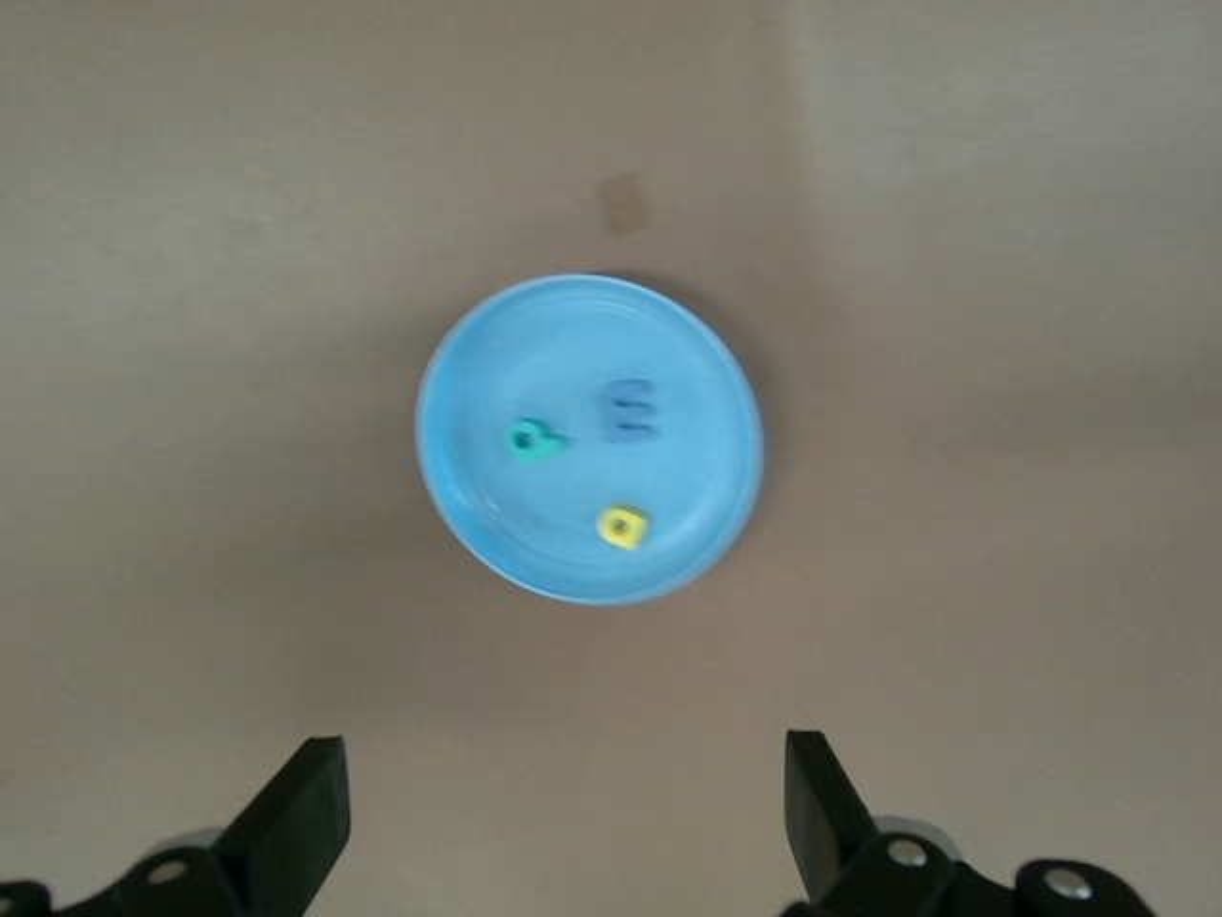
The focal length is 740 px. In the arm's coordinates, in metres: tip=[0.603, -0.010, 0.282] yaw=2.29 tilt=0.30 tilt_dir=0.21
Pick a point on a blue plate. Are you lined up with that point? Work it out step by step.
Blue plate: at (571, 344)
Where the gripper would land: (670, 405)
Offset right in the image ≈ -0.056 m
Offset up in the image ≈ 0.036 m
Image right, in the arm's axes = (cos(yaw), sin(yaw)) = (cos(2.29), sin(2.29)) = (-0.659, 0.752)
Image up, in the arm's axes = (-sin(yaw), cos(yaw)) = (-0.752, -0.659)
Move = offset right × image right + offset up × image up = -0.056 × (-0.659, 0.752) + 0.036 × (-0.752, -0.659) = (0.010, -0.066) m
Target = tip + move = (0.603, -0.010) + (0.010, -0.066) = (0.613, -0.076) m
Distance to move = √(0.010² + (-0.066)²) = 0.067 m
Lined up (within 0.02 m)? 0.067 ≥ 0.02, so no
